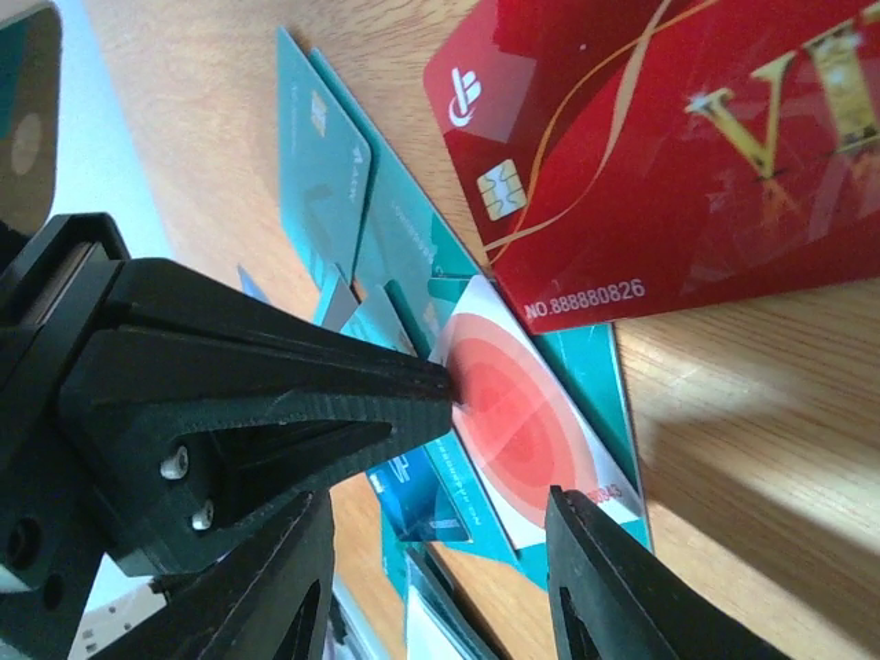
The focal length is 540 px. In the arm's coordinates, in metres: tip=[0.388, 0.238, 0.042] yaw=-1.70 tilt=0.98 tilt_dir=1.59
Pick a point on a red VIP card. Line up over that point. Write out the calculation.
Red VIP card: pixel (662, 154)
Spot straight below the gripper: (558, 450)
Gap right in the picture ≈ 0.010 m
Gap up in the picture ≈ 0.062 m
Picture right, in the arm's axes = (cos(yaw), sin(yaw)) = (cos(-1.70), sin(-1.70)) = (-0.129, -0.992)
Picture up, in the arm's axes = (-sin(yaw), cos(yaw)) = (0.992, -0.129)
Move = gap right × picture right + gap up × picture up = 0.010 × (-0.129, -0.992) + 0.062 × (0.992, -0.129) = (0.060, -0.018) m
Goal = tip + move = (0.388, 0.238) + (0.060, -0.018) = (0.448, 0.220) m
Distance to move = √(0.060² + (-0.018)²) = 0.063 m
Lined up to begin with (within 0.02 m)? 0.063 ≥ 0.02, so no
